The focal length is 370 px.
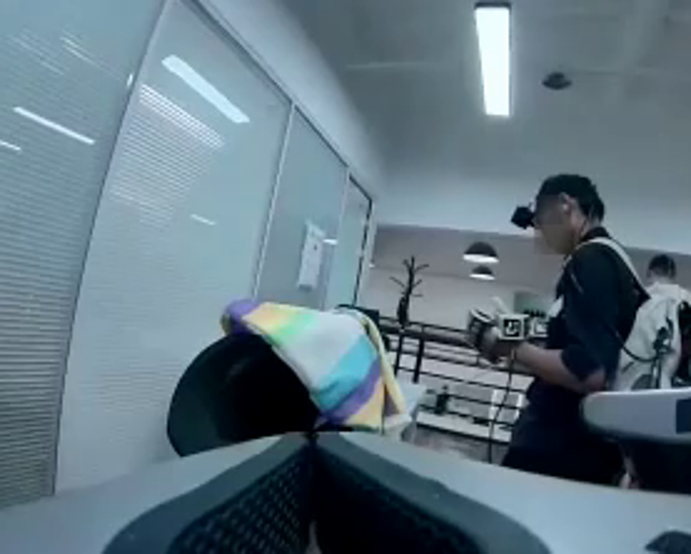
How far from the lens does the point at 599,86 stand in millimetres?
3065

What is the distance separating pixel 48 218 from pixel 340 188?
2.35 m

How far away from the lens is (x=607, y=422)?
192 millimetres

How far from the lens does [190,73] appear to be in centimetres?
137.1

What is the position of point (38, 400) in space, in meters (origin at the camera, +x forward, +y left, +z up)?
(0.970, 0.979, -0.421)

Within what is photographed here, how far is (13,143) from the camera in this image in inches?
30.86

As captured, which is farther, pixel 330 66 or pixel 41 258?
pixel 330 66

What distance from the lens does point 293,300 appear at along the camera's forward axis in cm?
257.5

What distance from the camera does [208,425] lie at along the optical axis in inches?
14.90

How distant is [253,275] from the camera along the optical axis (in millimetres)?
2063

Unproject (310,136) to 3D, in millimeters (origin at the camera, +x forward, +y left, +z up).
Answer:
(2461, 229, 966)

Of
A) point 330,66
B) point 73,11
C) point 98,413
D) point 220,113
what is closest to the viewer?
point 73,11

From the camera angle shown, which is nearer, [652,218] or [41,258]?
[41,258]

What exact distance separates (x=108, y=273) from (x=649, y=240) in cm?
442.4

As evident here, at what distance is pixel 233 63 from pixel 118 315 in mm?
1278

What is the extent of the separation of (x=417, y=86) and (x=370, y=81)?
500 millimetres

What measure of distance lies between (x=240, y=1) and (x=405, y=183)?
9.252ft

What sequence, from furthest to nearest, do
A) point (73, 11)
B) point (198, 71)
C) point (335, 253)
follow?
point (335, 253)
point (198, 71)
point (73, 11)

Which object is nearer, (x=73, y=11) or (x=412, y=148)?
(x=73, y=11)

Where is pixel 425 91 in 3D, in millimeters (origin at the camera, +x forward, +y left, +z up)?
(3481, -820, 1831)

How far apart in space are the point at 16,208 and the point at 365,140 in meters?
3.08

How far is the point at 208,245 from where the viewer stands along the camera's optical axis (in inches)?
66.10

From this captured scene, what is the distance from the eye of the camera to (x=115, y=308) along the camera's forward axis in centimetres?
123.5
